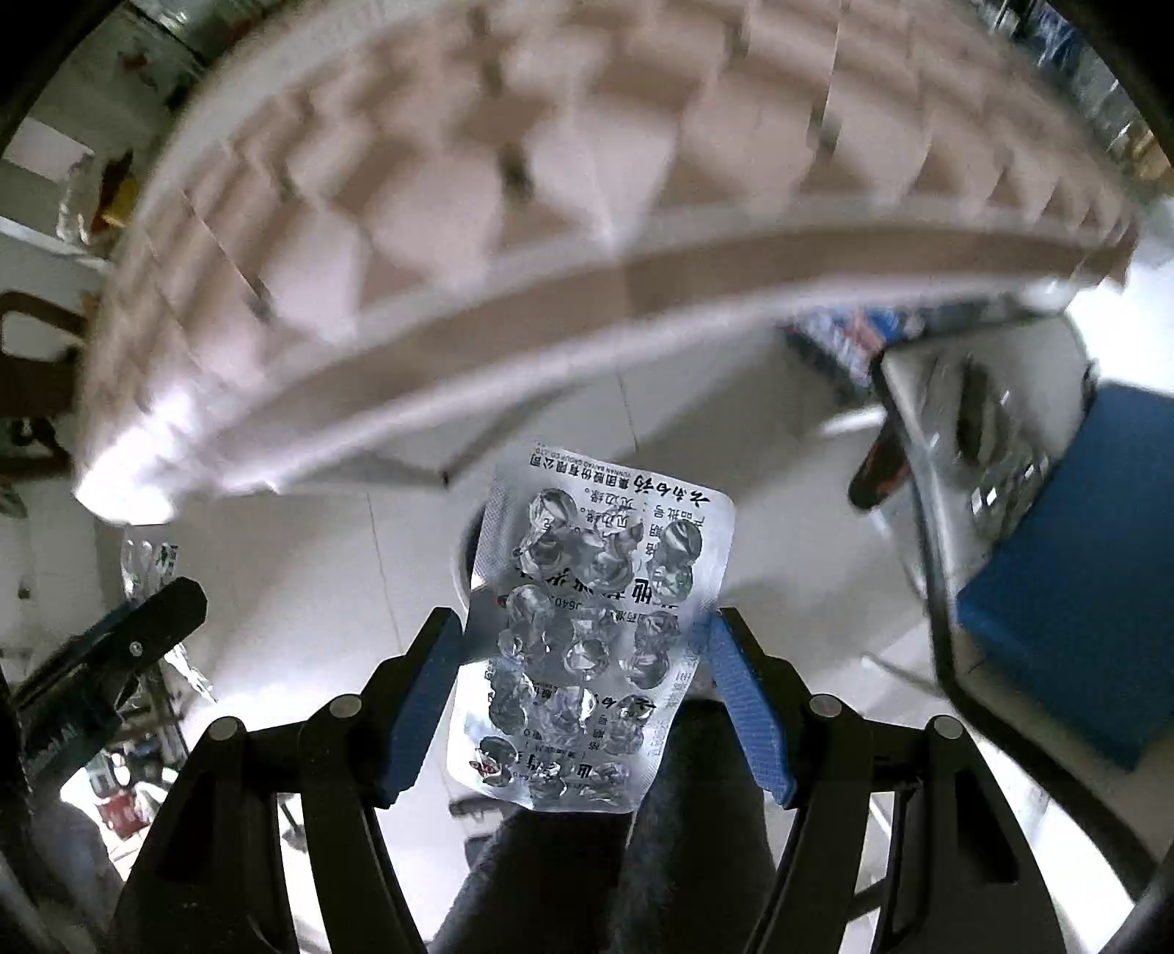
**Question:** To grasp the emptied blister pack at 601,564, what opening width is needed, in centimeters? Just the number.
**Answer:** 6.1

